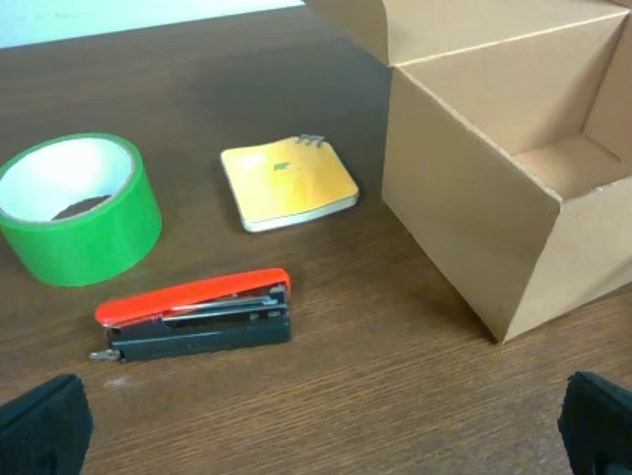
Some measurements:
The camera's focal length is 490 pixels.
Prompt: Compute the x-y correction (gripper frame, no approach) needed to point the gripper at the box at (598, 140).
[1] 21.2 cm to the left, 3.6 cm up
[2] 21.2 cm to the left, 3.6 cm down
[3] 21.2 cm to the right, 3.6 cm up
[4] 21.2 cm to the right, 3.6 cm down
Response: 4

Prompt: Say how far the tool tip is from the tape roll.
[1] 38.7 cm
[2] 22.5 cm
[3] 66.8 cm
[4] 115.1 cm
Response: 2

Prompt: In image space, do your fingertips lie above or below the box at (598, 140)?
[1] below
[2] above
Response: 1

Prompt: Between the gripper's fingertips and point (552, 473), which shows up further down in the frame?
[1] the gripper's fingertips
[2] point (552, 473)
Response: 2

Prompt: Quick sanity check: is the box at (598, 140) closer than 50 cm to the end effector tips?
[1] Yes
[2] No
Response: 1

